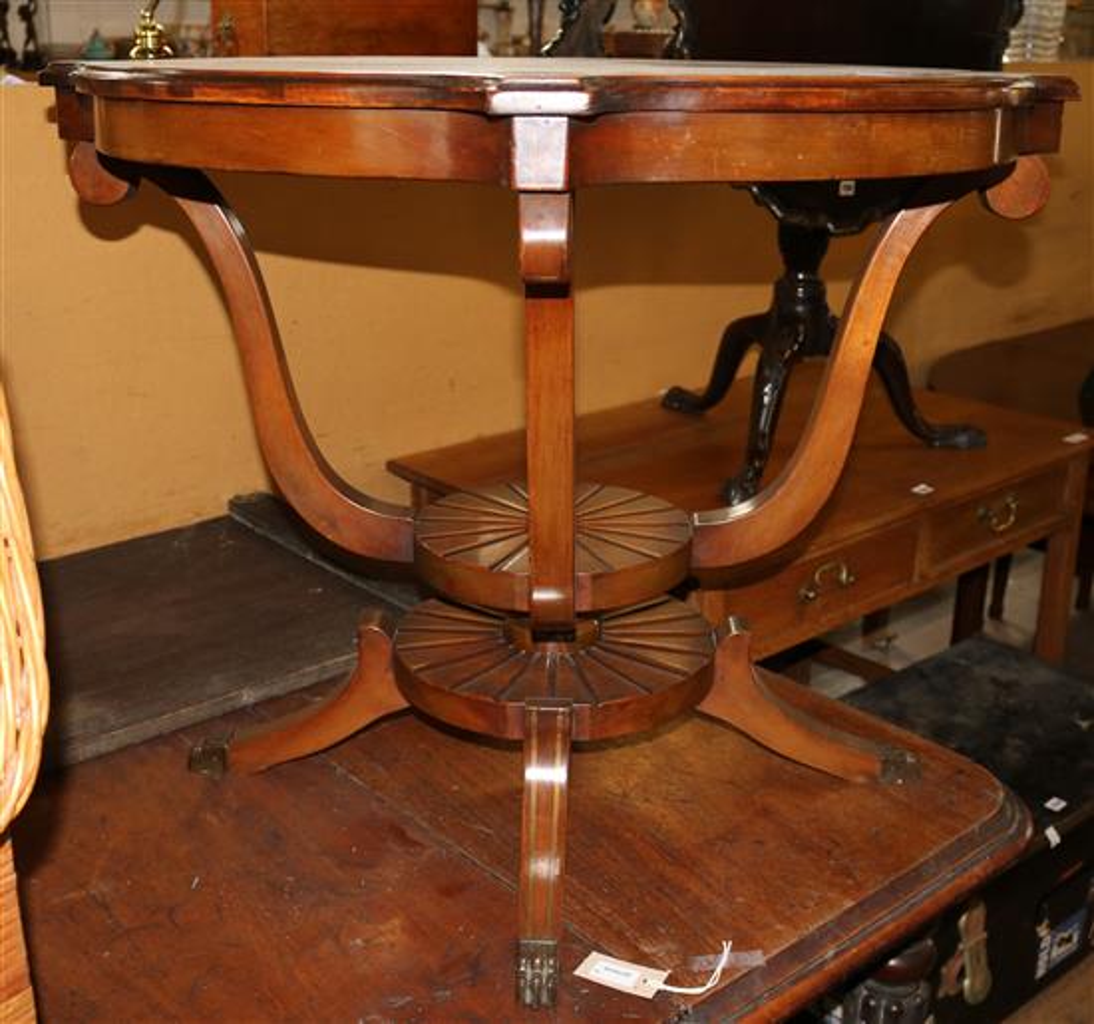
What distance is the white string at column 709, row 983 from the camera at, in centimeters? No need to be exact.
It's about 187 centimeters away.
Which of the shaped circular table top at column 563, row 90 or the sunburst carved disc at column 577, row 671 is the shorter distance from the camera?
That's the shaped circular table top.
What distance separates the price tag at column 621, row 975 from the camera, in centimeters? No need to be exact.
188 centimeters.
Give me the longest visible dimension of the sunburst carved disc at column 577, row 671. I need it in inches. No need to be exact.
About 11 inches.
